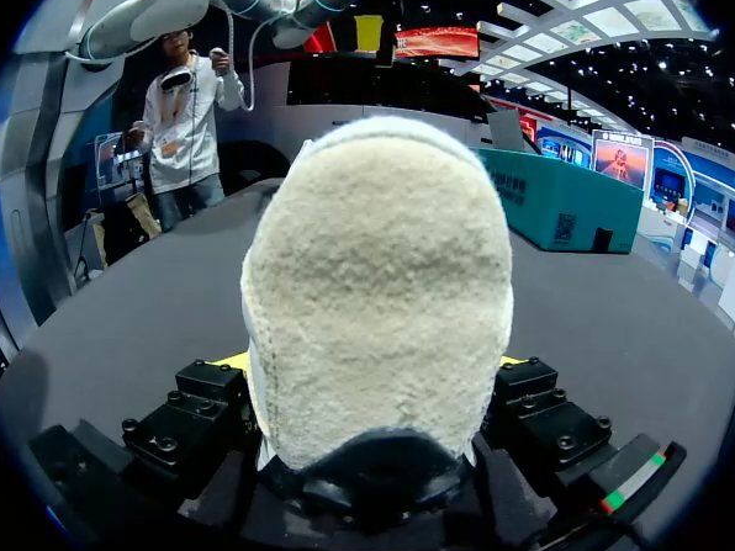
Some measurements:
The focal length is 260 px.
1. Tell me how far into the scene the surface at (387, 53) sits, measured from the camera. [feet]
about 0.8 feet
2. What depth does the camera see the surface at (529, 126) at (feet)?
about 14.3 feet
3. ok so the surface at (559, 328) and the surface at (292, 59), which one is further away from the camera in this shot
the surface at (292, 59)
